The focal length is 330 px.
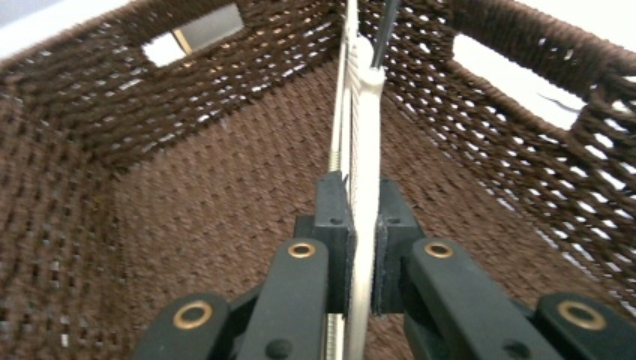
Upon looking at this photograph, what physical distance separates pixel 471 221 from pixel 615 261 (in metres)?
0.074

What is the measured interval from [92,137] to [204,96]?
0.095 metres

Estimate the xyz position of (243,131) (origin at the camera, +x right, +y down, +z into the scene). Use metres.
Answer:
(-0.068, -0.045, 0.297)

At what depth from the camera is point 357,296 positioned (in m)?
0.079

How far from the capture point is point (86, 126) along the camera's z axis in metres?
0.254

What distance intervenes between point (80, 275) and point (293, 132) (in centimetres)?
18.0

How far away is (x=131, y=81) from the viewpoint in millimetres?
251

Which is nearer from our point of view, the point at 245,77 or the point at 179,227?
the point at 179,227

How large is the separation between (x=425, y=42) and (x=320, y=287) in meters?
0.207

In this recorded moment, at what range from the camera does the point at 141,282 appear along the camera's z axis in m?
0.235

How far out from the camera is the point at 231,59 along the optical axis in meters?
0.281

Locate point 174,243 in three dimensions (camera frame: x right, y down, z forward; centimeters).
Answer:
(-11.0, 4.9, 24.8)

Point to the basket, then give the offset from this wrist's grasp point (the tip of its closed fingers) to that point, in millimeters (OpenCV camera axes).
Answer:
[186, 186], offset (-121, -2, 161)

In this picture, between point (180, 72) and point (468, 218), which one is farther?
point (180, 72)

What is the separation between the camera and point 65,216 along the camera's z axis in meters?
0.197

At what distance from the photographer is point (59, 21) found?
1035 millimetres

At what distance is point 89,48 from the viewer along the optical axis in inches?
8.75
